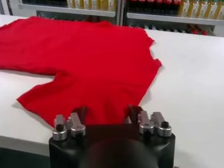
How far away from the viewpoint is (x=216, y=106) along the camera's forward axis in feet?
0.780

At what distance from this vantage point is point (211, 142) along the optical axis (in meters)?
0.188

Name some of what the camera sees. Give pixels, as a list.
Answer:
- T-shirt [77, 58]

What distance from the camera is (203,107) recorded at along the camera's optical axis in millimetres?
237

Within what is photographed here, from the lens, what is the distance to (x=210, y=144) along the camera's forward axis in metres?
0.187

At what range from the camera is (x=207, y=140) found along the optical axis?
19.1cm

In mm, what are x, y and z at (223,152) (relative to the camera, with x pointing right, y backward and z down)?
(126, -178, 78)

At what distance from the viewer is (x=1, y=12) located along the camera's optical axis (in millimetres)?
2171

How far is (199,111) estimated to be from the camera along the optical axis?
23.1 cm

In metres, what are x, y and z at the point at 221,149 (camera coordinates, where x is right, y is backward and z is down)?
(0.126, -0.181, 0.075)

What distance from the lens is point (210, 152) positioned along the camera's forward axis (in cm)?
17.8
